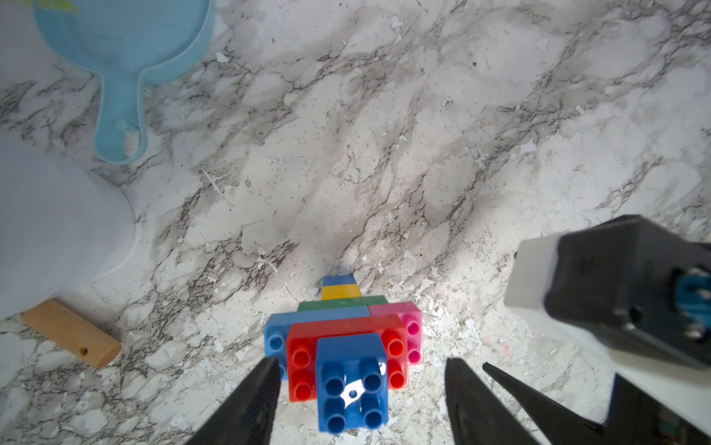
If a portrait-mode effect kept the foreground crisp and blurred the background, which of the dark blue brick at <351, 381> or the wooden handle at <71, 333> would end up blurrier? The wooden handle.
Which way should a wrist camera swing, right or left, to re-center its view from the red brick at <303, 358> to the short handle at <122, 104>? Left.
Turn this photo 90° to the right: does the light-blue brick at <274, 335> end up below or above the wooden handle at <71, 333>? Below.
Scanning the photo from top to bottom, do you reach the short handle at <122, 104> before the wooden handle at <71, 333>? Yes.
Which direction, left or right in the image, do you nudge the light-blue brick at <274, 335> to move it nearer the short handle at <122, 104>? Left.
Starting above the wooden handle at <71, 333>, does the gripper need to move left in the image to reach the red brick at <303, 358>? No.
